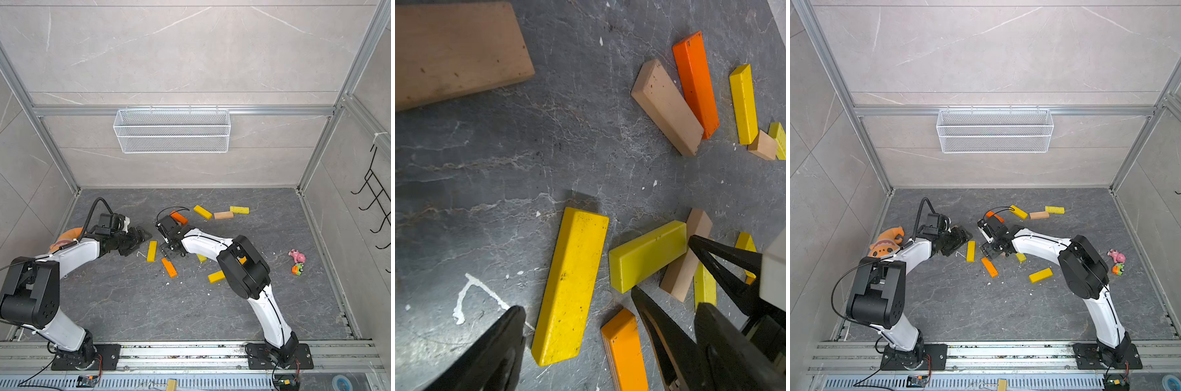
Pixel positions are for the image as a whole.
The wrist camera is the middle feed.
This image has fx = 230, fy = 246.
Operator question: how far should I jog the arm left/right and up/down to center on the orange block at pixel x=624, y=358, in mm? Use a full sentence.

To line the gripper up with the orange block at pixel x=624, y=358, it should move 12 millimetres right and 107 millimetres down.

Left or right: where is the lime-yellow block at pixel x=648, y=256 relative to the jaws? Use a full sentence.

Aligning the TCP with the lime-yellow block at pixel x=648, y=256 requires a shift to the right.

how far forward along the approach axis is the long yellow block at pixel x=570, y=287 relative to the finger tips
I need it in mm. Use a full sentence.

Looking down the gripper's axis, the fingertips are behind the long yellow block at pixel x=570, y=287 by 39 millimetres.

